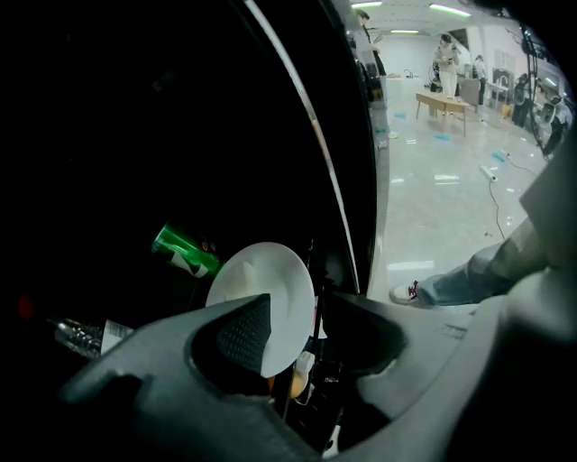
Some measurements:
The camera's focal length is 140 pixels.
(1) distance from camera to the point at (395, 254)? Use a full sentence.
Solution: In camera coordinates, the point at (395, 254) has a depth of 65.5 cm.
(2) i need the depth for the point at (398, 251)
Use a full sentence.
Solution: The range from the camera to the point at (398, 251) is 65.5 cm.
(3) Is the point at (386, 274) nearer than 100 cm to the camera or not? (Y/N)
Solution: Y
